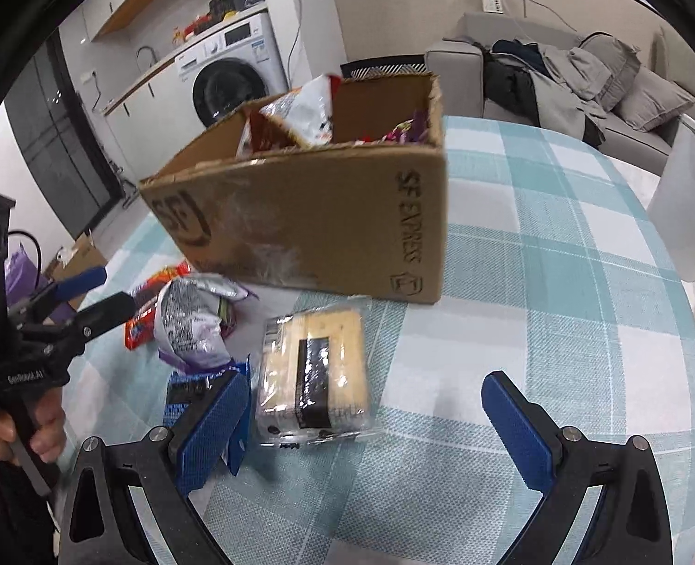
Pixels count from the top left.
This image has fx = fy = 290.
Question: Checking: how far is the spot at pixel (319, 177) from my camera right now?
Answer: 12.9 cm

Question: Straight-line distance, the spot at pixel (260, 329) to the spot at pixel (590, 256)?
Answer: 29.1 cm

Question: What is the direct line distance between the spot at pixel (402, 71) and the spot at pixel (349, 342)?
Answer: 207.9 cm

